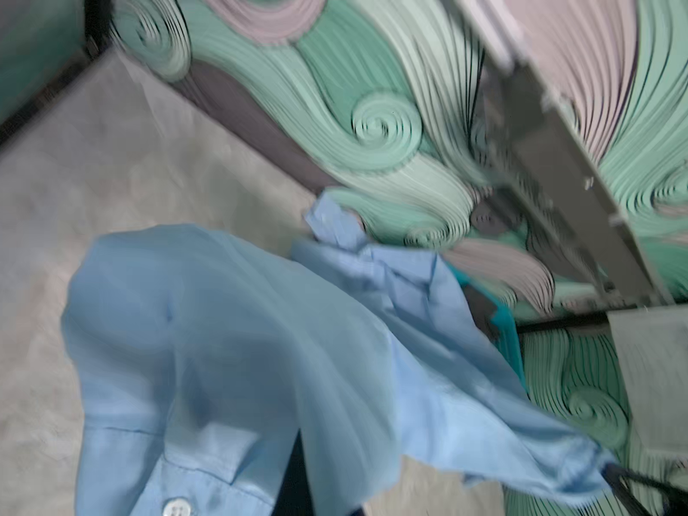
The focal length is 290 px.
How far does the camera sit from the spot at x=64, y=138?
34.5 cm
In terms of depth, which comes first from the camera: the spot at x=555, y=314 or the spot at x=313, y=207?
The spot at x=313, y=207
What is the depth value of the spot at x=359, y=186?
64.0 cm
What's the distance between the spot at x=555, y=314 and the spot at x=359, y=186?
71.2 cm
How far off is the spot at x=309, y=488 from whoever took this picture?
6.4 cm
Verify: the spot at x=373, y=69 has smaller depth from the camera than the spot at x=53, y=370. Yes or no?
No
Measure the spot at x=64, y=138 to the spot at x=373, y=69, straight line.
44.4 cm
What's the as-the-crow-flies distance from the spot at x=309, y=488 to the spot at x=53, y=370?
37.6 cm
